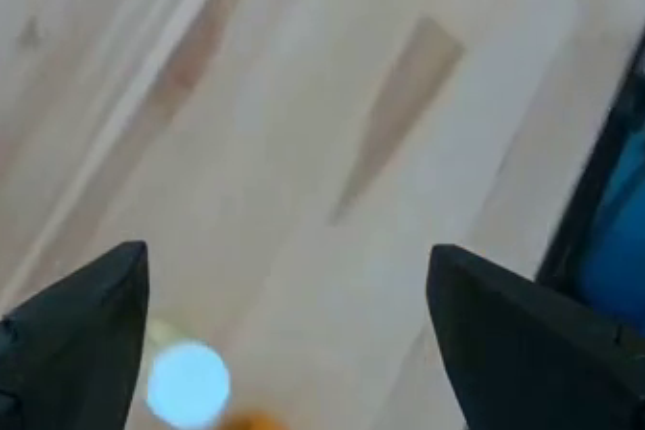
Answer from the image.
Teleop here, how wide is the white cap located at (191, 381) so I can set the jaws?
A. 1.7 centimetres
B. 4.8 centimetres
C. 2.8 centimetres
C. 2.8 centimetres
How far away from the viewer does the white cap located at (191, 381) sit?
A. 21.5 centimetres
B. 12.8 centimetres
A. 21.5 centimetres
